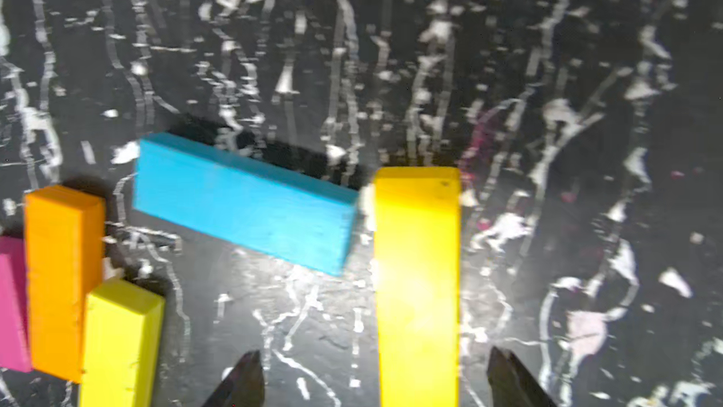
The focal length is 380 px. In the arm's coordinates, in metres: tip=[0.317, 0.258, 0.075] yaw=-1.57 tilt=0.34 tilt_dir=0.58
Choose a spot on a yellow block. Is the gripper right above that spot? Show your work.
Yellow block: at (417, 238)
Spot straight below the gripper: (406, 280)
Offset right in the picture ~ 0.003 m
Offset up in the picture ~ 0.015 m
Picture right, in the arm's axes = (cos(yaw), sin(yaw)) = (cos(-1.57), sin(-1.57)) = (0.001, -1.000)
Picture up, in the arm's axes = (-sin(yaw), cos(yaw)) = (1.000, 0.001)
Move = offset right * picture right + offset up * picture up = 0.003 * (0.001, -1.000) + 0.015 * (1.000, 0.001) = (0.015, -0.003) m
New position = tip + move = (0.317, 0.258) + (0.015, -0.003) = (0.332, 0.255) m
Length of the move = sqrt(0.015**2 + (-0.003)**2) = 0.015 m
Lined up (within 0.02 m)? 0.015 < 0.02, so yes
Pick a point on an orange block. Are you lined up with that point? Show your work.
Orange block: at (66, 214)
Spot straight below the gripper: (406, 280)
Offset right in the picture ~ -0.149 m
Offset up in the picture ~ 0.011 m
Picture right, in the arm's axes = (cos(yaw), sin(yaw)) = (cos(-1.57), sin(-1.57)) = (0.001, -1.000)
Picture up, in the arm's axes = (-sin(yaw), cos(yaw)) = (1.000, 0.001)
Move = offset right * picture right + offset up * picture up = -0.149 * (0.001, -1.000) + 0.011 * (1.000, 0.001) = (0.011, 0.149) m
New position = tip + move = (0.317, 0.258) + (0.011, 0.149) = (0.328, 0.407) m
Length of the move = sqrt(0.011**2 + 0.149**2) = 0.149 m
Lined up (within 0.02 m)? 0.149 >= 0.02, so no
